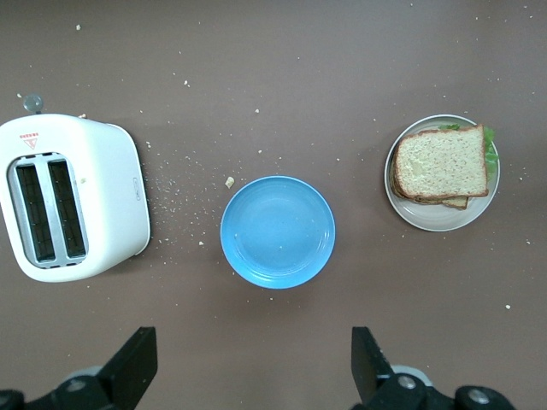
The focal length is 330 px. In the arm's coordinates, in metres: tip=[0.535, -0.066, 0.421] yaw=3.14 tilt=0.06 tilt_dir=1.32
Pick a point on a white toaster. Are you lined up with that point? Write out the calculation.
White toaster: pixel (74, 208)
Where the gripper would land: (274, 210)
Error right in the image ≈ -0.270 m
Error up in the image ≈ 0.027 m
Image right, in the arm's axes = (cos(yaw), sin(yaw)) = (cos(3.14), sin(3.14)) = (-1.000, 0.002)
Image up, in the arm's axes = (-sin(yaw), cos(yaw)) = (-0.002, -1.000)
Move = error right × image right + error up × image up = -0.270 × (-1.000, 0.002) + 0.027 × (-0.002, -1.000) = (0.270, -0.028) m
New position = tip + move = (0.535, -0.066) + (0.270, -0.028) = (0.805, -0.094) m
Distance to move = √(0.270² + (-0.028)²) = 0.271 m
Lined up (within 0.02 m)? 0.271 ≥ 0.02, so no
